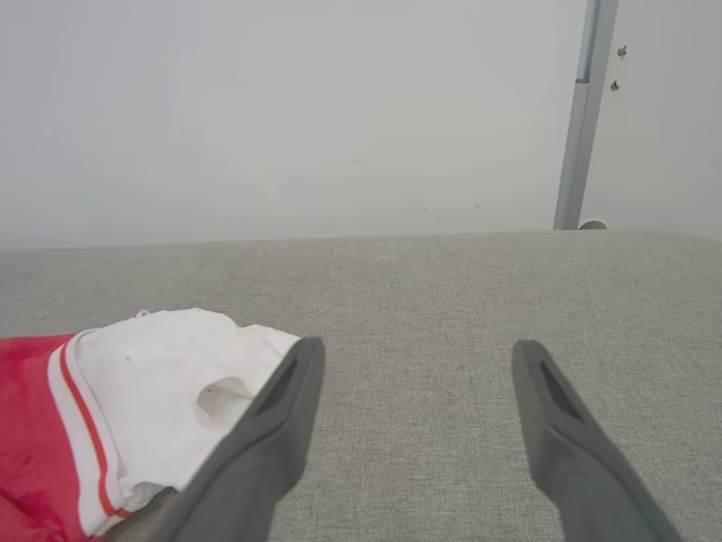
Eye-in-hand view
Checking: how far is the spot at pixel (164,134) from my camera right now?
=> Around 556 mm
Which one is farther, camera-wise: the spot at pixel (59,385) or the spot at pixel (349,3)?
=> The spot at pixel (349,3)
Does the spot at pixel (447,181) appear deeper in the image than the spot at pixel (412,388)?
=> Yes
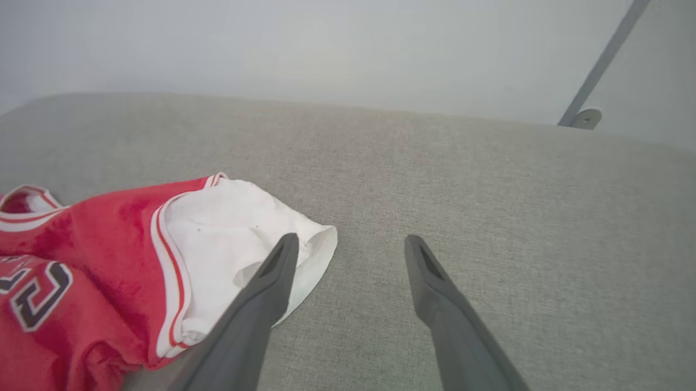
Checking: how far is the spot at pixel (117,218) from my camera right now?
=> Around 196 mm
Which one is farther, camera-wise: the spot at pixel (517,296) or the spot at pixel (544,89)?
=> The spot at pixel (544,89)
Does the spot at pixel (511,68) appear deeper in the image than the spot at pixel (476,355)?
=> Yes
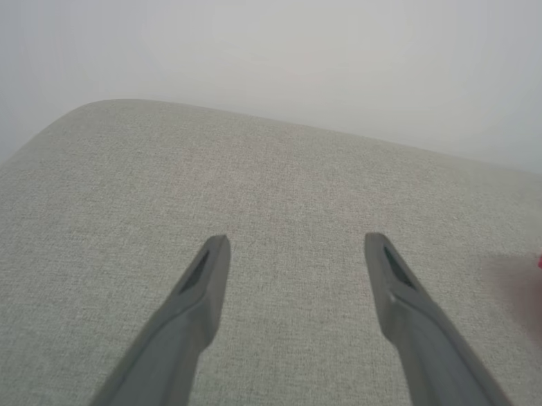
Checking: how far is the spot at pixel (420,80) from my camera right now?
=> Around 553 mm
Which one is farther, camera-wise: the spot at pixel (26,62) or the spot at pixel (160,178)?
=> The spot at pixel (26,62)
Does the spot at pixel (237,285) appear deeper in the image than the spot at pixel (517,232)?
=> No
